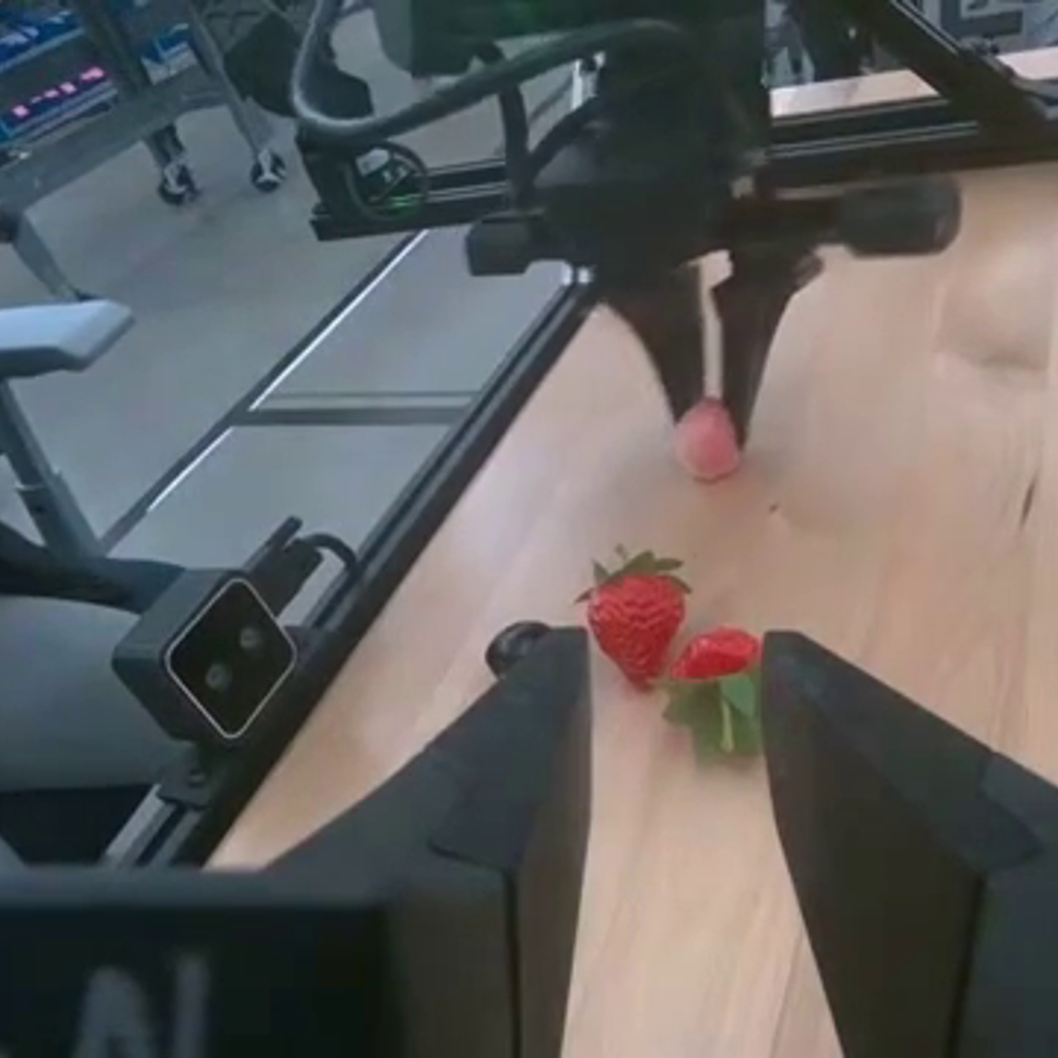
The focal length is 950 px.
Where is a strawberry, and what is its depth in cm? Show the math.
Location: (636, 598)
Edge pixels: (611, 656), (653, 556)
Size in pixels = sqrt((653 - 611)^2 + (656 - 556)^2) = 108 px
True size: about 3.5 cm
Depth = focal length * true size / size in pixels = 950 * 3.5 / 108 = 30.8 cm
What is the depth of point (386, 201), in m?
0.736
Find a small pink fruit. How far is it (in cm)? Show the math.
Location: (706, 436)
Edge pixels: (696, 406), (715, 480)
Size in pixels = sqrt((715 - 696)^2 + (480 - 406)^2) = 76 px
True size: about 3.0 cm
Depth = focal length * true size / size in pixels = 950 * 3.0 / 76 = 37.5 cm
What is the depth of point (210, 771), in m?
0.326
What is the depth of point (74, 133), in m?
4.286
